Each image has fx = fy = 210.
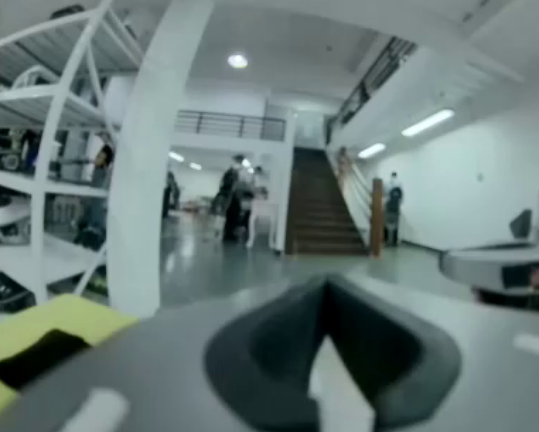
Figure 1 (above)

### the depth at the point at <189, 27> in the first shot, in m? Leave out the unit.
1.13

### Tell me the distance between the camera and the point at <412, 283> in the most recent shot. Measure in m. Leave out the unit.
1.96

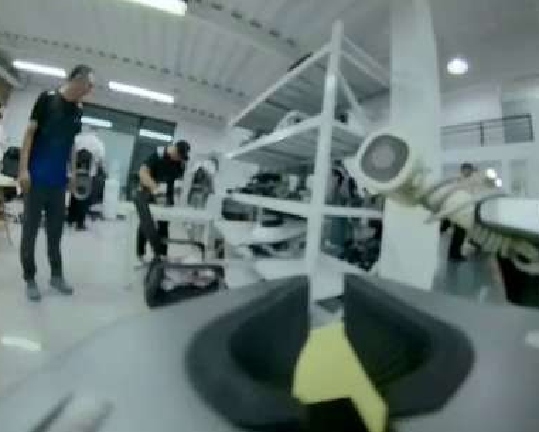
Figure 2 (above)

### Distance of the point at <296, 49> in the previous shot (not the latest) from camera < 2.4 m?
nope

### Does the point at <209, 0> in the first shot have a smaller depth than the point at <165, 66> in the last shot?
yep

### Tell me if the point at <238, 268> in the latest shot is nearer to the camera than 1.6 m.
nope

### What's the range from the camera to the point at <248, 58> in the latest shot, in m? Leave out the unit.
2.56

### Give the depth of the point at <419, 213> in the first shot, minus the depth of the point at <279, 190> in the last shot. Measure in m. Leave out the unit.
1.71

